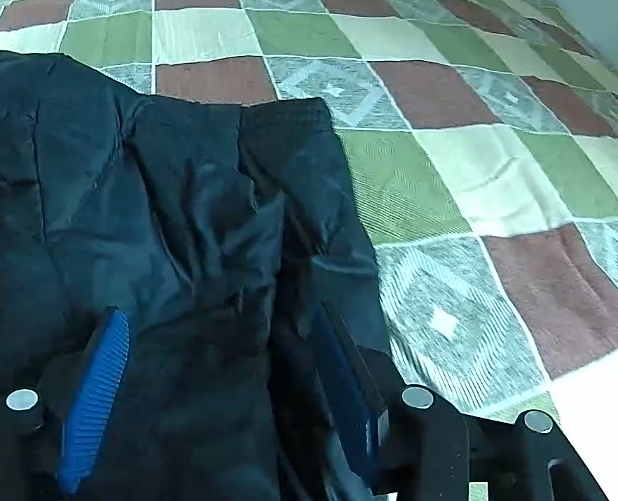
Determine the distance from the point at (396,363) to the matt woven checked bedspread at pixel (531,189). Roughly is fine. About 0.16 m.
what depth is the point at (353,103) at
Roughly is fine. About 0.28 m.
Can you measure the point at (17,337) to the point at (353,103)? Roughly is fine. About 0.25 m.
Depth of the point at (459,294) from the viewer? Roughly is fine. About 0.20 m.
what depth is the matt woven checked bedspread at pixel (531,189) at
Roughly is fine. About 0.26 m.
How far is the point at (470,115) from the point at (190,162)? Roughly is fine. About 0.22 m.
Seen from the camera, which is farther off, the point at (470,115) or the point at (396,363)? The point at (470,115).
